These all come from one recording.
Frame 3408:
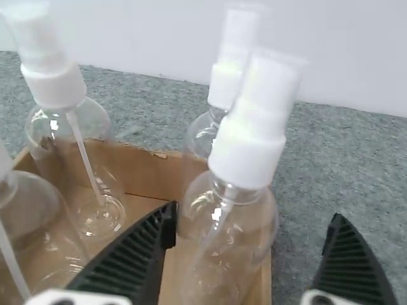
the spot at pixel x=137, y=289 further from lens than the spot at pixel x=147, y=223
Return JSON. {"answer": false}
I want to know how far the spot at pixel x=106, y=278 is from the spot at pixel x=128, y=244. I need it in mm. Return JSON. {"answer_mm": 15}
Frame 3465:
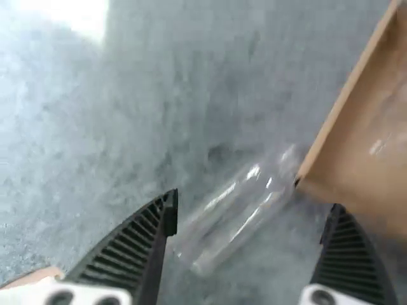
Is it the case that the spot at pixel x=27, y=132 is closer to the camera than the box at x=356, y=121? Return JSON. {"answer": false}
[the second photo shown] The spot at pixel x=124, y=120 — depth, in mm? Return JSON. {"answer_mm": 276}
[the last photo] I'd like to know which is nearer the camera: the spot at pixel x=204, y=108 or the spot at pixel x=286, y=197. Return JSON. {"answer": "spot at pixel x=286, y=197"}
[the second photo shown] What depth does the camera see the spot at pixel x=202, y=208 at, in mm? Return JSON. {"answer_mm": 233}
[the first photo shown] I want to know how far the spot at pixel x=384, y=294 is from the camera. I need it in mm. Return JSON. {"answer_mm": 70}
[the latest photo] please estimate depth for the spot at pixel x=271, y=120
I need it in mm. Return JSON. {"answer_mm": 243}
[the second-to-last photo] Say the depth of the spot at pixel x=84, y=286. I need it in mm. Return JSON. {"answer_mm": 78}
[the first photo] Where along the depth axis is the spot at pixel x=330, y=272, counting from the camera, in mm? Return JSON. {"answer_mm": 79}
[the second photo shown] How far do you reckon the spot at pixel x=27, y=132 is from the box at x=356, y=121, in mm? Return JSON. {"answer_mm": 314}
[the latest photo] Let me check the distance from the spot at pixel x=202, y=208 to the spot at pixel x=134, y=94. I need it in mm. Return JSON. {"answer_mm": 132}
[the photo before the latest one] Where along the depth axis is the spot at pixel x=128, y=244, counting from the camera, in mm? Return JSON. {"answer_mm": 96}
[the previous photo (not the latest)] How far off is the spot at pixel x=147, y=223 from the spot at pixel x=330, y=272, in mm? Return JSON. {"answer_mm": 63}
